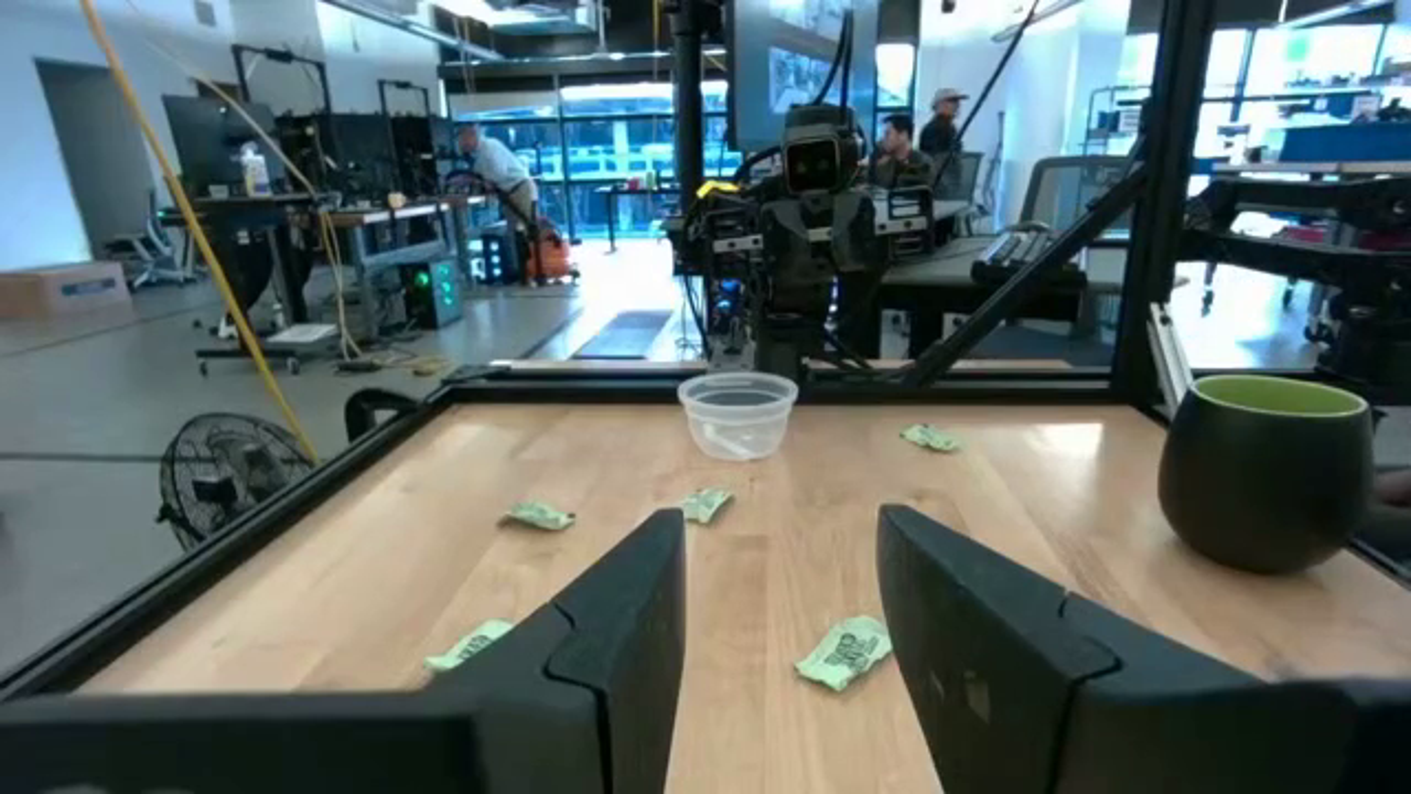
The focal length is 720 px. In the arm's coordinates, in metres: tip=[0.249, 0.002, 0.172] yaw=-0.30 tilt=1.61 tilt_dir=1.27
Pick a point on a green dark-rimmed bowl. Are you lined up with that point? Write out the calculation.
Green dark-rimmed bowl: at (1266, 459)
Where the gripper would land, going straight down: below the picture
Offset right in the picture ≈ 0.303 m
Offset up in the picture ≈ 0.275 m
Picture right, in the arm's axes = (cos(yaw), sin(yaw)) = (cos(-0.30), sin(-0.30)) = (0.955, -0.296)
Picture up, in the arm's axes = (-sin(yaw), cos(yaw)) = (0.296, 0.955)
Move = offset right × picture right + offset up × picture up = 0.303 × (0.955, -0.296) + 0.275 × (0.296, 0.955) = (0.371, 0.173) m
Target = tip + move = (0.249, 0.002) + (0.371, 0.173) = (0.620, 0.175) m
Distance to move = √(0.371² + 0.173²) = 0.409 m
Lined up (within 0.02 m)? 0.409 ≥ 0.02, so no
